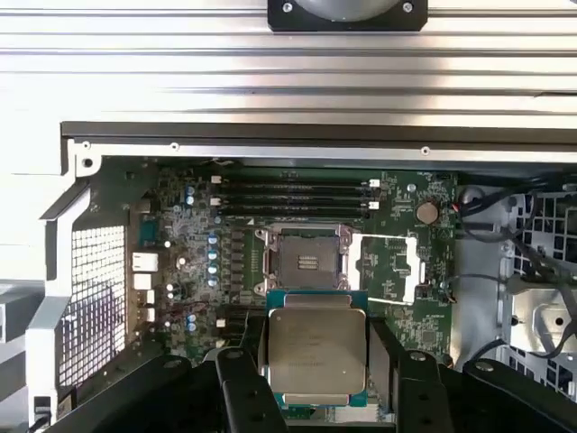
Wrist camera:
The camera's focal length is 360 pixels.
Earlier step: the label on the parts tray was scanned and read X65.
Please compare point [127, 185] and the cpu at [318, 349] and say which is nearer to the camera. Answer in JSON.
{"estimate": "cpu at [318, 349]"}
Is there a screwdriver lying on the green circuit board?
No, there is no screwdriver on the circuit board.
What's the length of the vector from the cpu at [318, 349] to point [528, 226]? I need it in millimeters. A rough figure will do. Answer in JSON.
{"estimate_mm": 278}
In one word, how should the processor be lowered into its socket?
Gently
What's the camera depth reading for point [246, 368]? I need it in millimeters. A rough figure will do. Answer in JSON.
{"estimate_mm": 101}
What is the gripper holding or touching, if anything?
A computer processor
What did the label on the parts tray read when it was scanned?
The label on the parts tray read X65.
